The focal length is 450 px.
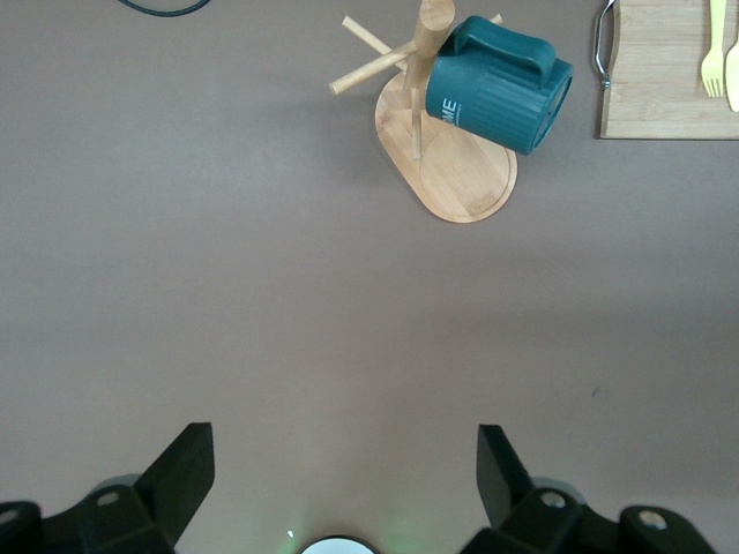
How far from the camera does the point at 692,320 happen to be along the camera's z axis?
2.077 feet

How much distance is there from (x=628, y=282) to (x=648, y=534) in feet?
2.018

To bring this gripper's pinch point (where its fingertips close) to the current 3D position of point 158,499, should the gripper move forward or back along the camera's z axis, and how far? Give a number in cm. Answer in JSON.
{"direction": "back", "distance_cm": 4.9}

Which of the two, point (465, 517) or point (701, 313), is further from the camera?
point (465, 517)

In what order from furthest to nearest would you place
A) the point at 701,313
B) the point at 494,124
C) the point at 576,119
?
the point at 701,313
the point at 576,119
the point at 494,124

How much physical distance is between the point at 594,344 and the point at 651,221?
18.8cm

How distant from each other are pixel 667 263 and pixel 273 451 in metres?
0.636

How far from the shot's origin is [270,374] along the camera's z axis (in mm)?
661

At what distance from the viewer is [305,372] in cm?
65.9

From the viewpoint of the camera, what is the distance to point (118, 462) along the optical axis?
693mm

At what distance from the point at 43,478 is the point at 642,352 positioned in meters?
0.935

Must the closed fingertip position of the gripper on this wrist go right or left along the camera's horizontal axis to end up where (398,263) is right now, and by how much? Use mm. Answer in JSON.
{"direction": "right", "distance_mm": 46}

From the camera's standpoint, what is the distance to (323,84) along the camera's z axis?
22.99 inches

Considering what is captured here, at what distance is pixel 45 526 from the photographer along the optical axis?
0.103 m

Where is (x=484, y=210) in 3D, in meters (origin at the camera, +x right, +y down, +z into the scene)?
(0.149, -0.096, 0.601)

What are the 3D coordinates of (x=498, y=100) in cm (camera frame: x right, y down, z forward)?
(9.7, -14.1, 34.6)

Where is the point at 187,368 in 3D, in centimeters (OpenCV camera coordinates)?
(-27.5, 12.9, 66.1)

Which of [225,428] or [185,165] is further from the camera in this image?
[225,428]

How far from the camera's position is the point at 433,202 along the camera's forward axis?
0.600m

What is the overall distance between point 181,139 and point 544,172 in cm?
49.0

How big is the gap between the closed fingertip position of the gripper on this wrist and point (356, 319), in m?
0.478

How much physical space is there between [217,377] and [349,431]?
21.2 centimetres

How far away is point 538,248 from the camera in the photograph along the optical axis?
61.8cm

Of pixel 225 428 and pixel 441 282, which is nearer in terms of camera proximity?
pixel 441 282

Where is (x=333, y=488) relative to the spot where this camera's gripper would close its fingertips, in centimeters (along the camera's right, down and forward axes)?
(-5.2, 26.0, 53.0)

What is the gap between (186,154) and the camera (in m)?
0.603

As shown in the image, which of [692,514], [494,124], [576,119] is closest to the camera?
[494,124]
